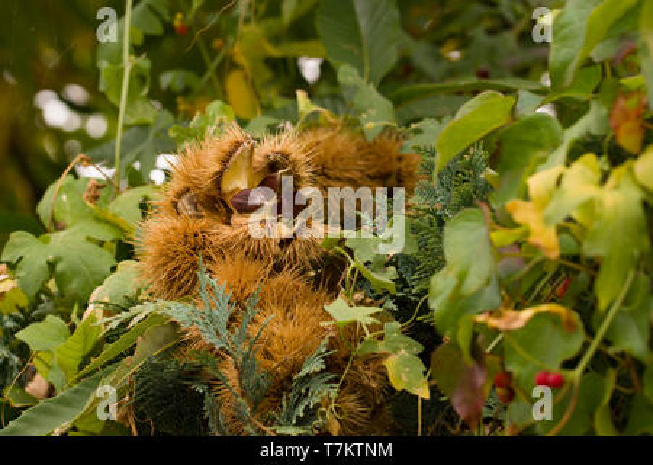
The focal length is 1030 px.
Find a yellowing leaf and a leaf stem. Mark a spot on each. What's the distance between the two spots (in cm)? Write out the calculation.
Yellowing leaf: at (526, 316), depth ≈ 40.5 cm
Leaf stem: at (604, 327), depth ≈ 40.2 cm
Difference in the image plane ≈ 3.0 cm
Depth difference = 40.5 - 40.2 = 0.3 cm
Straight-line distance = √(difference in the image plane² + depth difference²) = √(3.0² + 0.3²) = 3.0 cm
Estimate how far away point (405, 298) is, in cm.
53.9
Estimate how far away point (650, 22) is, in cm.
39.8
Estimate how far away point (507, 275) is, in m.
0.43
